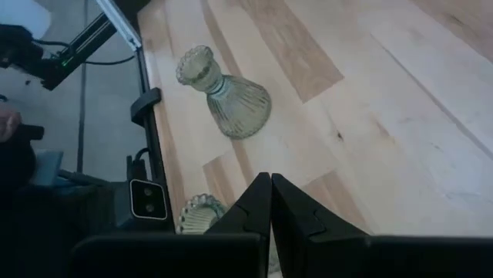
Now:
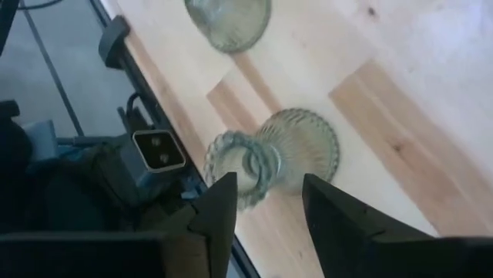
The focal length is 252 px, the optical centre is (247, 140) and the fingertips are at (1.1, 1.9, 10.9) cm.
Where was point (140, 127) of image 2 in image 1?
[139, 177]
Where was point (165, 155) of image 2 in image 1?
[151, 206]
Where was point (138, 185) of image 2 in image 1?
[118, 226]
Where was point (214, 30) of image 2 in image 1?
[223, 118]
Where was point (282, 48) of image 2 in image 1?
[270, 144]
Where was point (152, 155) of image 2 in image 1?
[140, 203]
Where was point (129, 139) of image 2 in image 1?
[126, 183]
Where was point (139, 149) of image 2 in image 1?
[131, 194]
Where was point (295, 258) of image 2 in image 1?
out of view
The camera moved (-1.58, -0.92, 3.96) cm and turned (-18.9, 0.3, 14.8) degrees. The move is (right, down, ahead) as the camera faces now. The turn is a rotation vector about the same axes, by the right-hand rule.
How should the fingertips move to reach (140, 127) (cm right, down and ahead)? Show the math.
In image 1: (139, 177)
Lens distortion: small
Without the rotation = (139, 177) rotated by (18.9, -0.3, -14.8) degrees = (141, 121)
Disparity in y = 121 - 127 = -6 px, too small to triangulate
Depth by eye ≈ 23.9 cm
Right of the camera = (x - centre x) × depth / focal length = (140 - 247) × 23.9 / 252 = -10.1 cm
Down from the camera = (y - centre y) × depth / focal length = (127 - 140) × 23.9 / 252 = -1.2 cm
From the fingertips = (right, down, depth) - fingertips = (-10.1, -1.2, 23.9) - (1.1, 1.9, 10.9) = (-11.2, -3.1, 13.0) cm
Between the fingers? no
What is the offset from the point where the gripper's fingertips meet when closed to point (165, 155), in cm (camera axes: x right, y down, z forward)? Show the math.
In image 1: (151, 206)
Lens distortion: small
Without the rotation = (151, 206) rotated by (18.9, -0.3, -14.8) degrees = (163, 144)
Disparity in y = 144 - 155 = -11 px
Pixels from centre = 144 - 140 = 4 px
Depth = (focal length × move down - pixels from centre × move ahead) / disparity = (252 × (-0.92) - 4 × 3.96) / (-11) = (-231.84 - 15.84) / (-11) = -247.68 / (-11) = 22.5 cm
Right of the camera = (x - centre x) × depth / focal length = (165 - 247) × 22.5 / 252 = -7.3 cm
Down from the camera = (y - centre y) × depth / focal length = (155 - 140) × 22.5 / 252 = 1.3 cm
From the fingertips = (right, down, depth) - fingertips = (-7.3, 1.3, 22.5) - (1.1, 1.9, 10.9) = (-8.4, -0.6, 11.6) cm
Between the fingers? no
